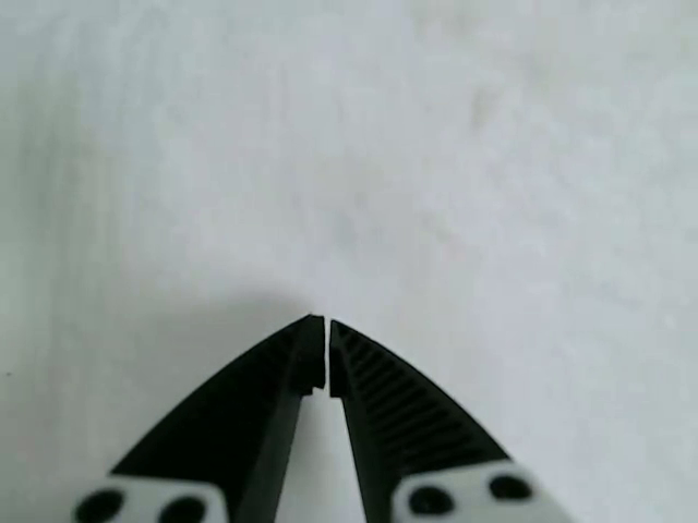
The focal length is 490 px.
Prompt: At what distance from the camera does the point at (673, 211) appear? (Unit: cm) Reply in plain English.
Response: About 13.4 cm from the camera.

Prompt: What's the distance from my viewpoint to the point at (665, 238)? (Unit: cm) Reply in plain English.
Response: 13.4 cm from the camera.

Prompt: Find the distance between the point at (192, 357) and the camera. (Unit: cm) Reply in plain English.
Response: It's 14.1 cm away.

Prompt: Find the depth of the point at (35, 313). (Unit: cm) Reply in plain English.
Response: Roughly 14.6 cm from the viewpoint.

Prompt: What depth would a depth sensor at the camera report for the point at (644, 286)? (Unit: cm) Reply in plain English.
Response: The point at (644, 286) sits about 13.3 cm away.

